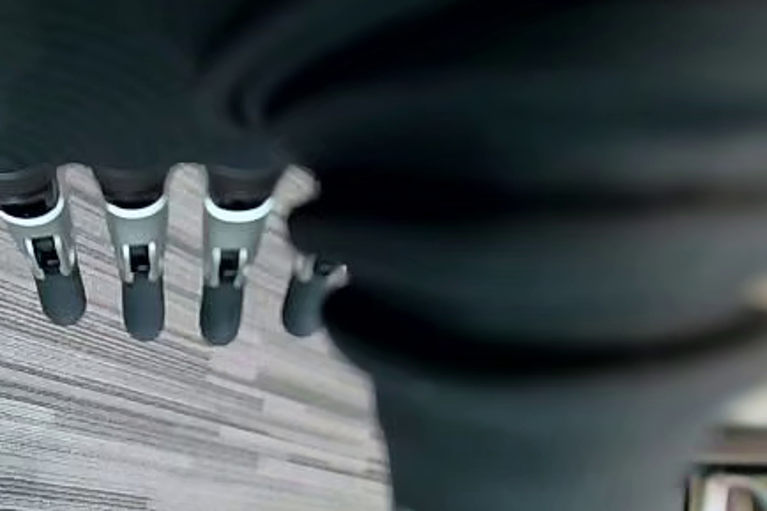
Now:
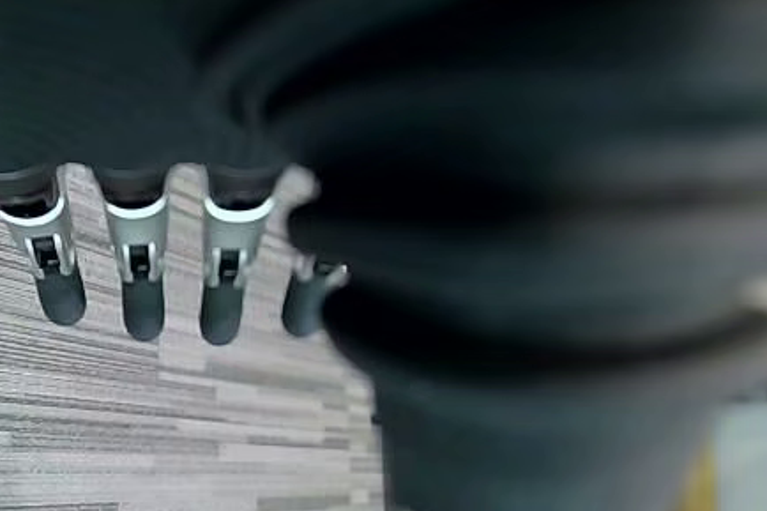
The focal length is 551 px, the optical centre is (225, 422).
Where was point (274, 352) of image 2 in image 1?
[325, 373]
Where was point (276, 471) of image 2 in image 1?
[311, 491]
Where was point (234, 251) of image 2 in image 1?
on the gripper
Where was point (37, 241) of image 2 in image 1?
on the gripper
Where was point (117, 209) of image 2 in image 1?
on the gripper
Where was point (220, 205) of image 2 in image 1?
on the gripper
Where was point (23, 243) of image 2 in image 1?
on the gripper
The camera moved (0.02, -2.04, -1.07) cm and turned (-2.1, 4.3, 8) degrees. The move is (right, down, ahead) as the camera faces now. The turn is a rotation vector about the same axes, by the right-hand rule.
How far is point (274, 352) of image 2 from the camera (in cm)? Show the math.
In image 1: (325, 373)
Lens distortion: small
With the camera's turn undone = (325, 373) rotated by (2.1, -4.3, -8) degrees = (274, 343)
Shift in y = 343 − 352 = -9 px, too small to triangulate
Depth by eye ≈ 105.3 cm
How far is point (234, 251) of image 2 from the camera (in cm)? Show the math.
In image 1: it moves with the camera, so can't triangulate
Depth by eye ≈ 13.0 cm
